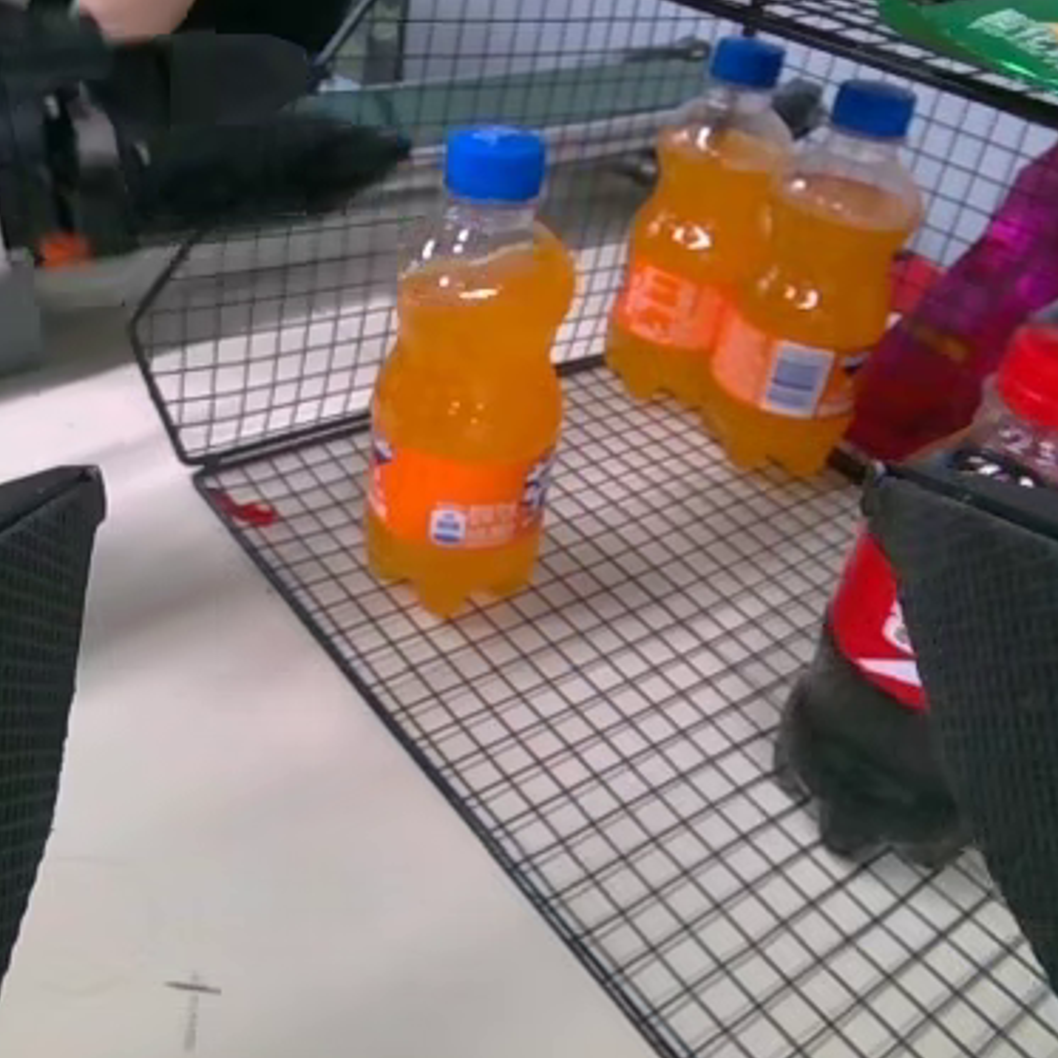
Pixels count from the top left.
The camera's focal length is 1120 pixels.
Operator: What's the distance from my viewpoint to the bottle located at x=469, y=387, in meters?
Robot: 0.351 m
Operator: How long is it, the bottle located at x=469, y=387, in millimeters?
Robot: 164 mm
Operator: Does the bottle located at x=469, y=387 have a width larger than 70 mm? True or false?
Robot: false
